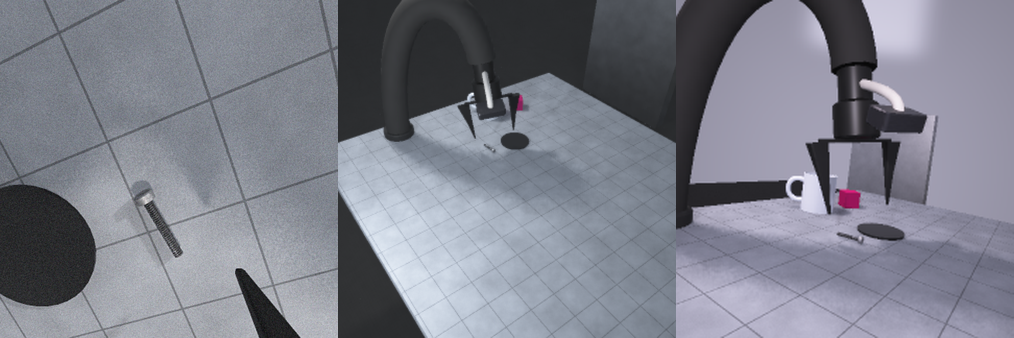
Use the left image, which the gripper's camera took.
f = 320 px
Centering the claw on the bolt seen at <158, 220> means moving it 20 mm right and 4 mm up.
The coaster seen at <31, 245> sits 80 mm from the gripper's fingertips.
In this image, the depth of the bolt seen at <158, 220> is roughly 178 mm.
